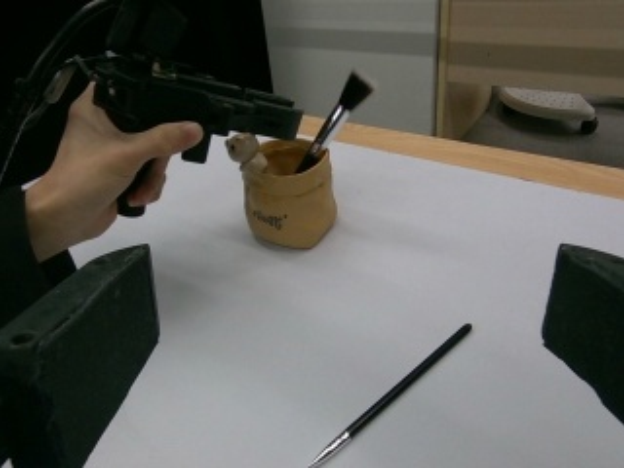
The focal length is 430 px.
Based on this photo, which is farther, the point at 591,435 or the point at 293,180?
the point at 293,180

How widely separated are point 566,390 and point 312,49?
1.65 metres

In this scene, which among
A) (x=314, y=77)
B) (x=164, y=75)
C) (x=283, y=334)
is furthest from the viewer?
(x=314, y=77)

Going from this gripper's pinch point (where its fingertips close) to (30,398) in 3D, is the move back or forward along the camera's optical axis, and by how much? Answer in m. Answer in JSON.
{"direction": "back", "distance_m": 0.056}

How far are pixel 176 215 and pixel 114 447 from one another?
0.827ft

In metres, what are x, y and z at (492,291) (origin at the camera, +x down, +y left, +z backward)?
(0.043, -0.134, -0.315)

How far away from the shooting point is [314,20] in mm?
1595

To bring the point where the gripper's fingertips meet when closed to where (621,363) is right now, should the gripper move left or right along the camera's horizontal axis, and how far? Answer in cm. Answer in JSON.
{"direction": "right", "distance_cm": 4.6}

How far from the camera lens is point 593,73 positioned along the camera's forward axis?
1243 mm

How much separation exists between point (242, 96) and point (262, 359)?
19.4 centimetres

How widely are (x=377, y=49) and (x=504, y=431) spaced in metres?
1.52

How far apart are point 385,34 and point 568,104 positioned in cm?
82.6

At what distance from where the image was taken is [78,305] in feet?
0.21

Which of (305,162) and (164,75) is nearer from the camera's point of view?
(164,75)

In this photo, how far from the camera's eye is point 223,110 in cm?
28.3

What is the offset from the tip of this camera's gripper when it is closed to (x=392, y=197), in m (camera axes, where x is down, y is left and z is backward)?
(-0.043, -0.073, -0.317)

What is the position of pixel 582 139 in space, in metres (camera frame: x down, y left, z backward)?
(-0.380, -1.082, -1.689)

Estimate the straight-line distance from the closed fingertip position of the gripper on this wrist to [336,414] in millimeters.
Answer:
174

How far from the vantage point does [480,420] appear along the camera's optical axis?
0.24 metres

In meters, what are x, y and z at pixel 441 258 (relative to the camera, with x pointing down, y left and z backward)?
(0.020, -0.107, -0.351)

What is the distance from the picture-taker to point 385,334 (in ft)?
0.97

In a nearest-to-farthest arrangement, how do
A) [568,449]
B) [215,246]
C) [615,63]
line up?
[568,449], [215,246], [615,63]

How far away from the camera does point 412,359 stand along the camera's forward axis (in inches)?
10.92

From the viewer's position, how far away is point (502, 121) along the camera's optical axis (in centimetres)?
189.9

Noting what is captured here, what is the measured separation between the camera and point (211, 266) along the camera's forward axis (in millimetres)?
379

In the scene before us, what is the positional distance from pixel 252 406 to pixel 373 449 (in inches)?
3.08

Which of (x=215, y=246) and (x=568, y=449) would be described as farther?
(x=215, y=246)
